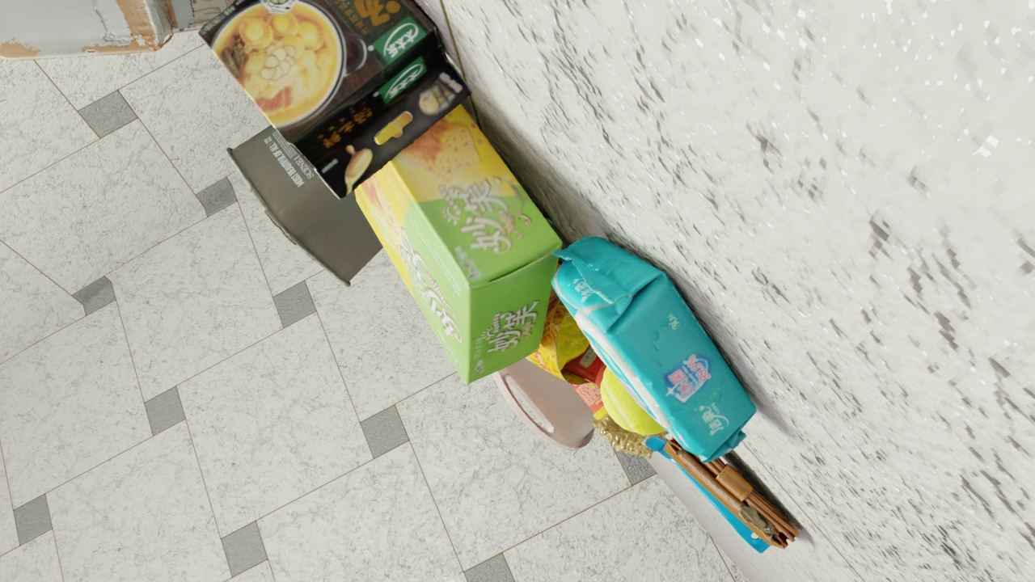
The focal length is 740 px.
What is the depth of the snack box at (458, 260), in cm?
55.1
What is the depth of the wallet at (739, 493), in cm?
67.7
